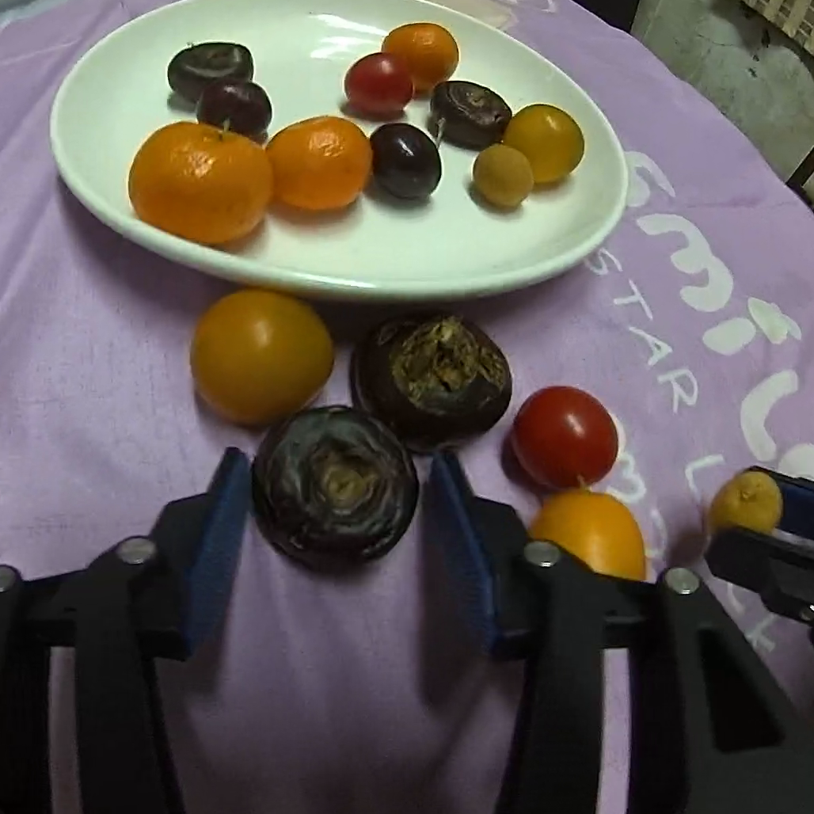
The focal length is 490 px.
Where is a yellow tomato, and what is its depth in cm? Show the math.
Pixel: (262, 354)
Opposite edges: (195, 387), (323, 322)
Span in pixels = sqrt((323 - 195)**2 + (387 - 322)**2) = 144 px
True span ~ 3.6 cm
Depth = focal length * true span / span in pixels = 490 * 3.6 / 144 = 12.2 cm
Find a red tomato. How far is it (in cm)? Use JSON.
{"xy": [564, 438], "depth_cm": 11.6}
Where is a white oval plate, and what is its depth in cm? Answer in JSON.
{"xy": [601, 230], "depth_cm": 14.6}
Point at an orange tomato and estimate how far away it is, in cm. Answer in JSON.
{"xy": [591, 535], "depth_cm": 9.7}
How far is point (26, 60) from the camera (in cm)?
25.2
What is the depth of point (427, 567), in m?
0.116
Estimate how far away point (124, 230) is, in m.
0.124
